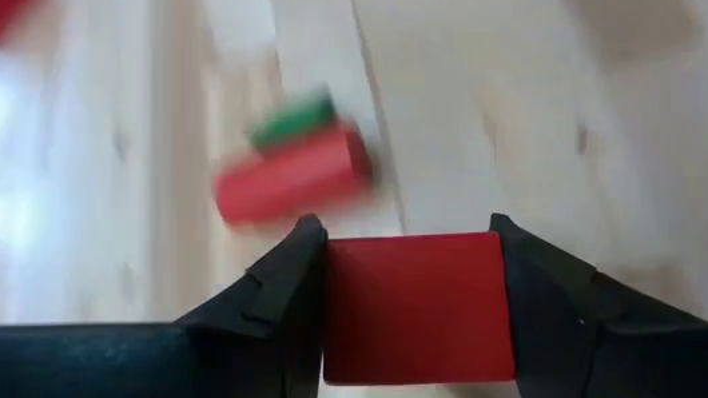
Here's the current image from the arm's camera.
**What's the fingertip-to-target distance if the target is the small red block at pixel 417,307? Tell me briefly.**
0.029 meters, roughly.

